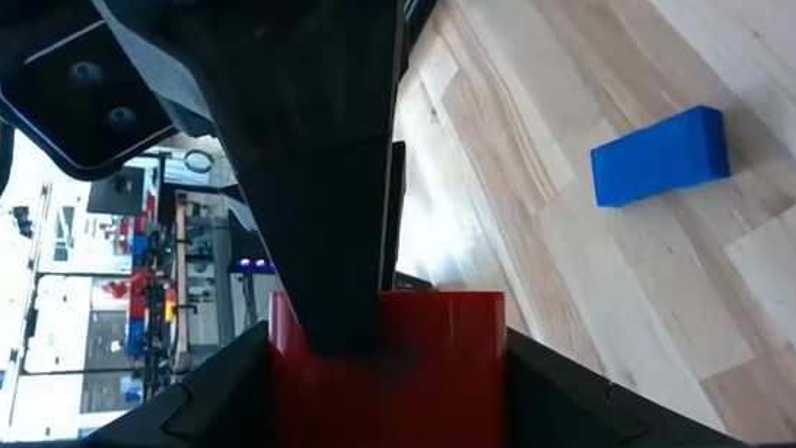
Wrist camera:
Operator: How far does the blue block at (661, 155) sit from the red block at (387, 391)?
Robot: Just about 8.8 inches.
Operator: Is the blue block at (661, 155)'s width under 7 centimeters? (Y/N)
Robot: Y
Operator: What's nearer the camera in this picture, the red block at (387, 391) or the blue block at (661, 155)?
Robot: The red block is in front.
